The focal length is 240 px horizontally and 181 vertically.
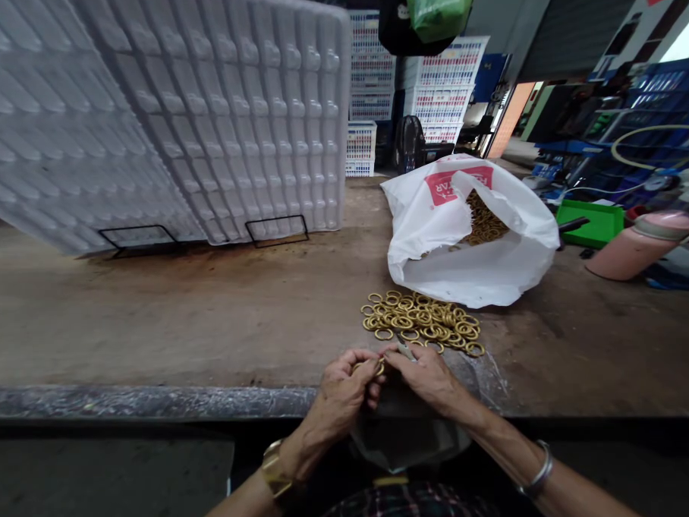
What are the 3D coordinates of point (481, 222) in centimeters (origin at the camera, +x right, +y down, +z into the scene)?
(41.4, -14.5, 68.6)

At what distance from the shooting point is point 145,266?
60.3 cm

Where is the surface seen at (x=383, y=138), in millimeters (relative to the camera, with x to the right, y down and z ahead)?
(560, -2269, 3258)

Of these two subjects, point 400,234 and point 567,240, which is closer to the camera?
point 400,234

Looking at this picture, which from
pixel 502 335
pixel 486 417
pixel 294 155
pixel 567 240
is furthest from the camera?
pixel 567 240

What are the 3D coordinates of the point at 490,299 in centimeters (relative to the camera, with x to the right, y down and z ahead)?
(27.8, 10.4, 44.0)

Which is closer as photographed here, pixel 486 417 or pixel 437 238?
pixel 486 417

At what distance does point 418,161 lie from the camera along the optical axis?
1.229 metres

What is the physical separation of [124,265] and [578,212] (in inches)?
50.44

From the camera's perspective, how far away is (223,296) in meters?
0.501

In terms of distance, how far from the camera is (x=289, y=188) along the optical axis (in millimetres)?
569

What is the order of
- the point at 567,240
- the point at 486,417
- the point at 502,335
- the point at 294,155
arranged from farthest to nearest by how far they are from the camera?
the point at 567,240
the point at 294,155
the point at 502,335
the point at 486,417

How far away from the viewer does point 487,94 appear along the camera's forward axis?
108.49 inches

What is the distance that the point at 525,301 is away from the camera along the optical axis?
1.511 feet

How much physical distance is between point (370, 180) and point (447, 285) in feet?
2.832

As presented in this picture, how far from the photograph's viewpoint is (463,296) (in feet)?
1.486

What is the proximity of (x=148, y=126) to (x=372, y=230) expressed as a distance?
0.548 metres

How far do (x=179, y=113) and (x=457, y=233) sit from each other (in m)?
0.559

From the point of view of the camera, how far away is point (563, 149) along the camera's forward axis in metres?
0.691

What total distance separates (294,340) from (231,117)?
1.743 feet

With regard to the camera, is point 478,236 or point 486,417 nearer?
point 486,417

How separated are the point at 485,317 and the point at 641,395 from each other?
8.29 inches

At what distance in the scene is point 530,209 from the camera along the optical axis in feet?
1.496
